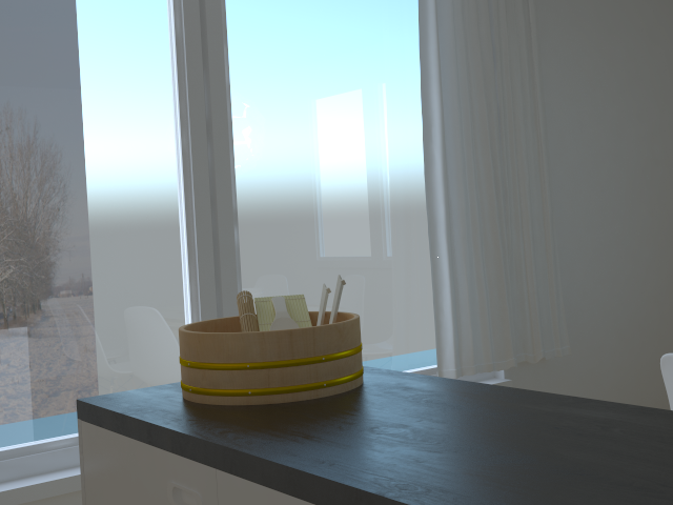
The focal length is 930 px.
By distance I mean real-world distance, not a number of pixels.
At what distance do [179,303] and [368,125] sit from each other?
1.10 metres

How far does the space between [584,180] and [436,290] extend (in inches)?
44.3

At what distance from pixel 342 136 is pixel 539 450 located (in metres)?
2.59

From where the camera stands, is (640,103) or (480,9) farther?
(640,103)

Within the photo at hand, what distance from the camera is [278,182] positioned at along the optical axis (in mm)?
3581

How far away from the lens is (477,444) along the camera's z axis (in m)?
1.36

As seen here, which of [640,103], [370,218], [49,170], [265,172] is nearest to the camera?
[49,170]

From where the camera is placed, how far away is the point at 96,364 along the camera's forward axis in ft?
10.4

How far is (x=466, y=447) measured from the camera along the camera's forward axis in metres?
1.34

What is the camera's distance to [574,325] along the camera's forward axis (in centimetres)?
443

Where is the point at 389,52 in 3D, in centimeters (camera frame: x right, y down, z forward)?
(22, -85, 390)

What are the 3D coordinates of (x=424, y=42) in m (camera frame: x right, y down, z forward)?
(0.37, -0.88, 3.86)

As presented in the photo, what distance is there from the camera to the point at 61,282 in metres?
3.10

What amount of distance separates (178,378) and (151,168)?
74cm

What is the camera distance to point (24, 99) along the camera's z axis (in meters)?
3.03

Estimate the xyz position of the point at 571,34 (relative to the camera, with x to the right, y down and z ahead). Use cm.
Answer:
(114, -106, 444)

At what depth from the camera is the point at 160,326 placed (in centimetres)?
330

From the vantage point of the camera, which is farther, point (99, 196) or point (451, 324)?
point (451, 324)

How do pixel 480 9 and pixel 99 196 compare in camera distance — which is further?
pixel 480 9

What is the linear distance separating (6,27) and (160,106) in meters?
0.56

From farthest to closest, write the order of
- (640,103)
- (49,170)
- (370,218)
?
(640,103)
(370,218)
(49,170)

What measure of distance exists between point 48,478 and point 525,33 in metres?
2.71

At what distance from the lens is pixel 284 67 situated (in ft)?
11.8
